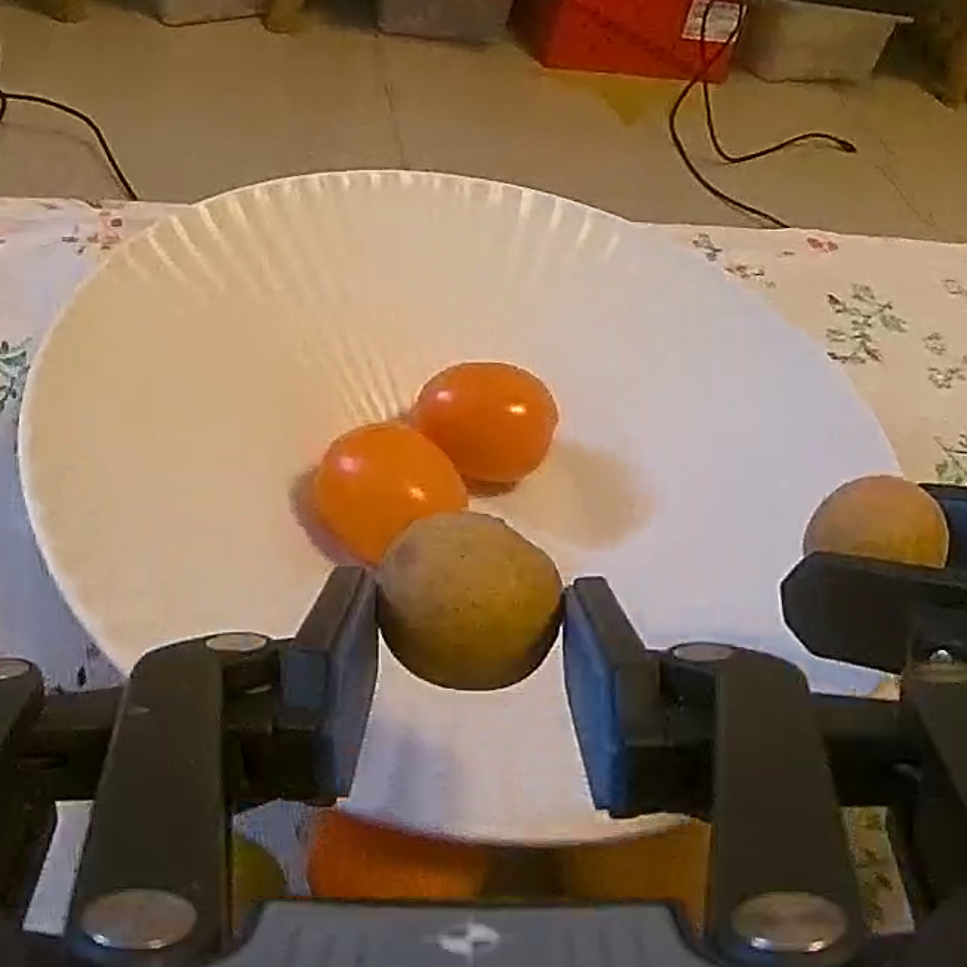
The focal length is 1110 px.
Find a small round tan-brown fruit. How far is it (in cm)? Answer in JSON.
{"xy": [464, 585], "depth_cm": 15.0}
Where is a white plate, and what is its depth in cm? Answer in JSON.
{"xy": [274, 317], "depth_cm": 28.8}
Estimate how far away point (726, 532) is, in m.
0.269
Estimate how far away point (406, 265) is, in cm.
31.4
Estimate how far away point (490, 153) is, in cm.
102.0
